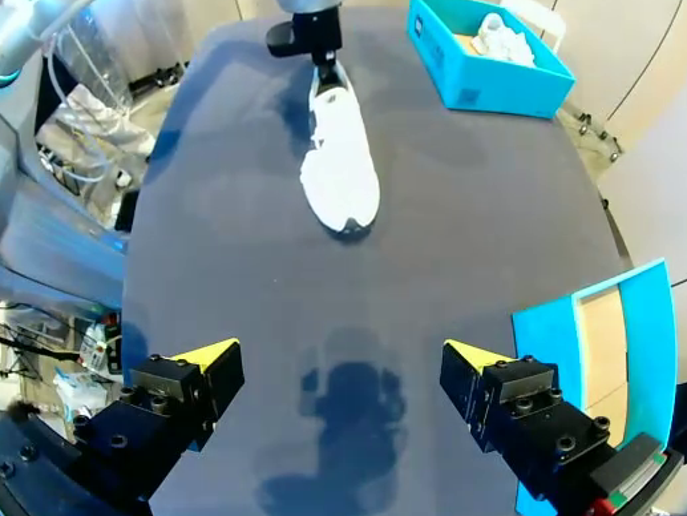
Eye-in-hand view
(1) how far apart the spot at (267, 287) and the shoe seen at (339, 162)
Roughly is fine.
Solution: ~20cm
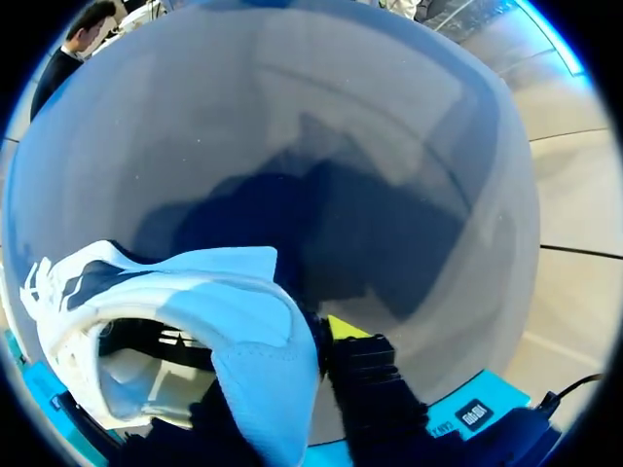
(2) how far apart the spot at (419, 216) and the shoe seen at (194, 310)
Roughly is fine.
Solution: ~18cm
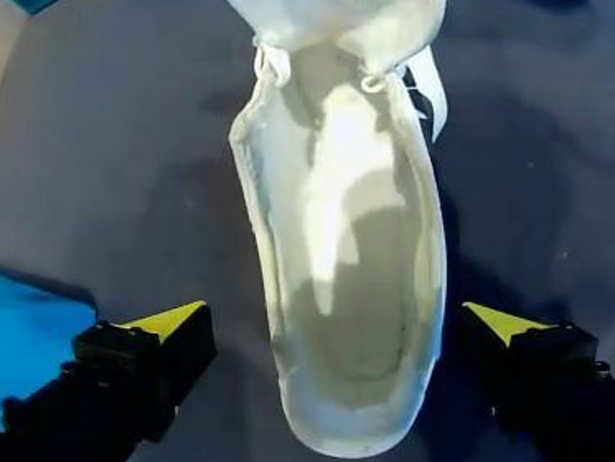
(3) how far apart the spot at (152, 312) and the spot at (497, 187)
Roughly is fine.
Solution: ~26cm
